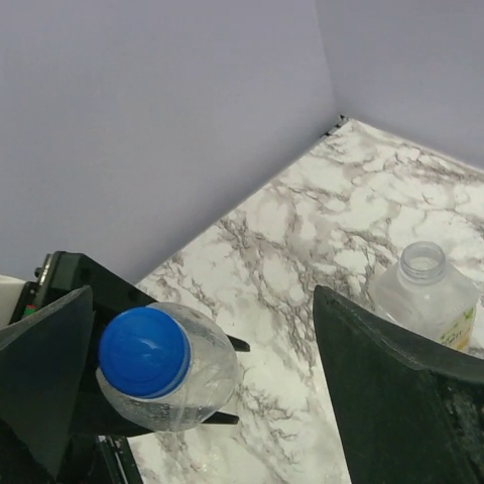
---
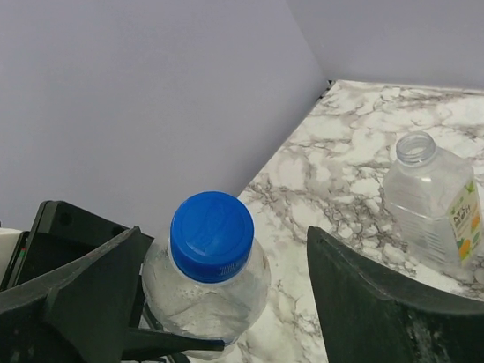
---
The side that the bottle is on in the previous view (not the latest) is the left.
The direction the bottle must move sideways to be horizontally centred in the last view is left.
